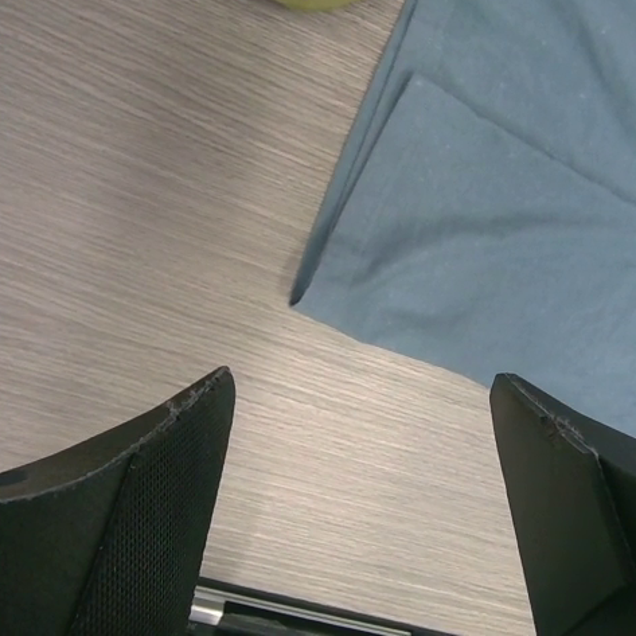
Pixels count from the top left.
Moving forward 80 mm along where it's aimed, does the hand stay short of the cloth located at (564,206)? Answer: yes
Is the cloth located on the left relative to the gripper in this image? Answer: no
